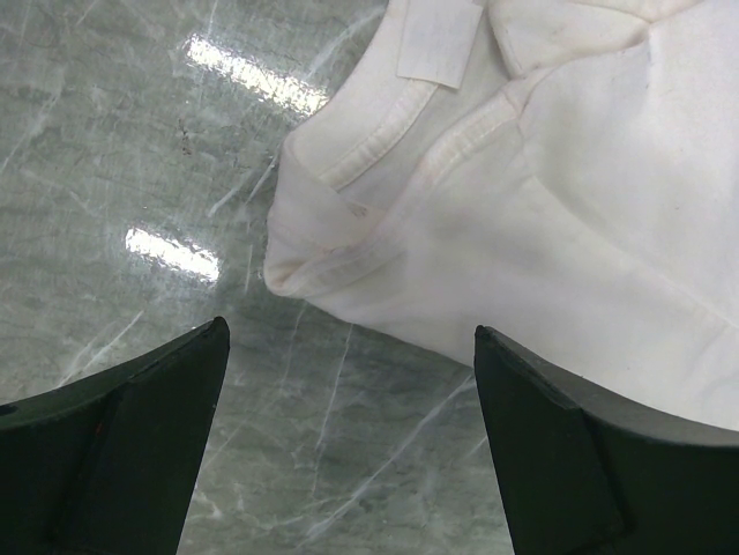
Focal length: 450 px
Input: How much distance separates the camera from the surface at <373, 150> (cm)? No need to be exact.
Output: 17
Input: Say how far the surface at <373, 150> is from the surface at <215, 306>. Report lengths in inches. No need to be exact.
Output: 4
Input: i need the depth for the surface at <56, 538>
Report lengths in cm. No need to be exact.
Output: 7
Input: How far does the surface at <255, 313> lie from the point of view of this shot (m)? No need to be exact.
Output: 0.19
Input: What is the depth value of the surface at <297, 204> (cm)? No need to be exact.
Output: 16
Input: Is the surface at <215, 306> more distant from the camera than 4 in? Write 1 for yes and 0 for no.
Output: 1
